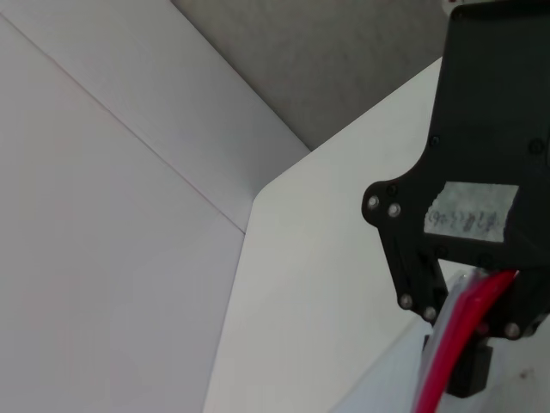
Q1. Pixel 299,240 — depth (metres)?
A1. 0.558

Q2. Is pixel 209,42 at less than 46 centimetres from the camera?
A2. No

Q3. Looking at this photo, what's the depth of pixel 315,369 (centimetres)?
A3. 39.3

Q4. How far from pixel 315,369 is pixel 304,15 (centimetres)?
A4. 56.0

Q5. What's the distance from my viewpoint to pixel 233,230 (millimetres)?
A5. 670

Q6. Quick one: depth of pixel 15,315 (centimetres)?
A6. 39.8

